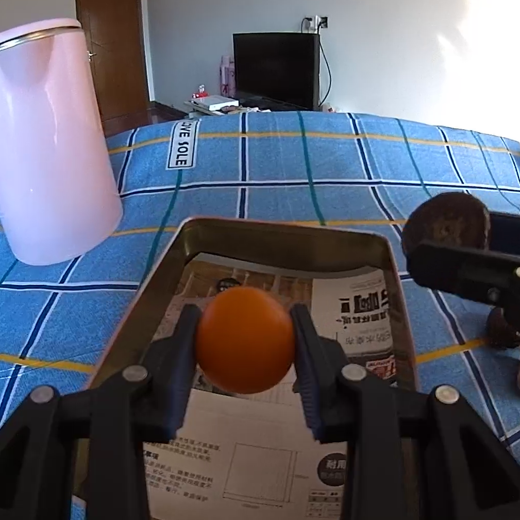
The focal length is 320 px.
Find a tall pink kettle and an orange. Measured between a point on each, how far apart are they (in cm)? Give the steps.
Tall pink kettle: pixel (43, 150), depth ~ 21.5 cm
Orange: pixel (243, 331), depth ~ 9.7 cm
Difference in the image plane ~ 19.4 cm
Depth difference = 21.5 - 9.7 = 11.8 cm
Straight-line distance = sqrt(difference in the image plane**2 + depth difference**2) = sqrt(19.4**2 + 11.8**2) = 22.7 cm
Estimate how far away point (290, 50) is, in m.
1.495
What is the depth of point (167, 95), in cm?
362.8
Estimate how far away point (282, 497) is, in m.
0.112
